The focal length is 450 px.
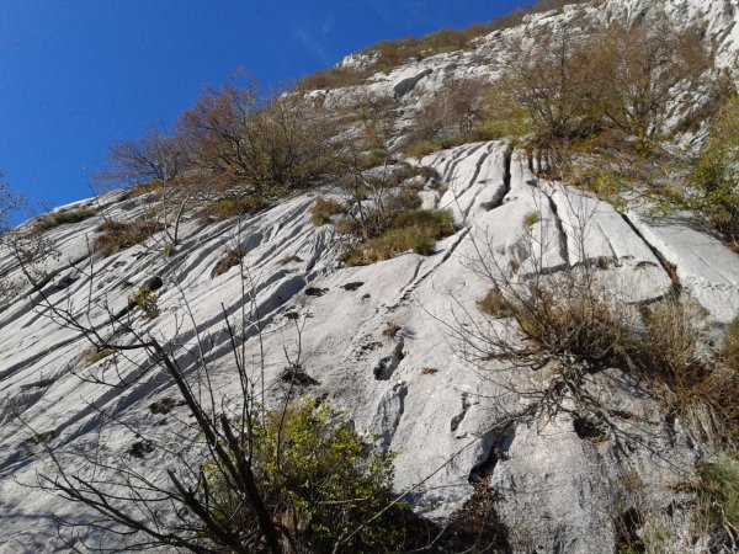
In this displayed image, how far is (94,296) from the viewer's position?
797 centimetres

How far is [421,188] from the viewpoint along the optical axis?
9.77 m

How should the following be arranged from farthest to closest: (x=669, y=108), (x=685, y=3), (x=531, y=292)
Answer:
(x=685, y=3) > (x=669, y=108) > (x=531, y=292)

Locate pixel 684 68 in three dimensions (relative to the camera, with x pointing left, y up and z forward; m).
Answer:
(-7.19, 4.77, 10.22)

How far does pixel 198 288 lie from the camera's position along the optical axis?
7.34m

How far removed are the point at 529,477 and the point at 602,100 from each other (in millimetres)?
8542

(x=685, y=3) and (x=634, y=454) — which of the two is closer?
(x=634, y=454)

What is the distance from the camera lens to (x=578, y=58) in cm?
1034

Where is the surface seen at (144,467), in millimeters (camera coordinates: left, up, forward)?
(1870, -1583, 3719)

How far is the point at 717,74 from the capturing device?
988 cm

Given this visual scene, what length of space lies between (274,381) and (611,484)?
3.06m

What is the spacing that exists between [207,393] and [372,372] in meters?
1.80

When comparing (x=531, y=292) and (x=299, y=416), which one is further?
(x=531, y=292)

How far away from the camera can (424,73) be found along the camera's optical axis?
2266cm

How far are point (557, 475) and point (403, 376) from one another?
1692 millimetres

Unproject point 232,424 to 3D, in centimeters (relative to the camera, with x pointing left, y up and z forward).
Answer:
(122, -131, 398)

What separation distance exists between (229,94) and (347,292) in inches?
327

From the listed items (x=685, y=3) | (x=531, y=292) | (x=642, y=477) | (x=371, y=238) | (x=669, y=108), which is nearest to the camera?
(x=642, y=477)

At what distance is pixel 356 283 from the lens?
636 centimetres

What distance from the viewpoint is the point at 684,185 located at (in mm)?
5883

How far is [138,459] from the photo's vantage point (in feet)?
12.5

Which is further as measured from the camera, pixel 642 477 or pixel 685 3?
pixel 685 3

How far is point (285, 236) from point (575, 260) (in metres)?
5.15
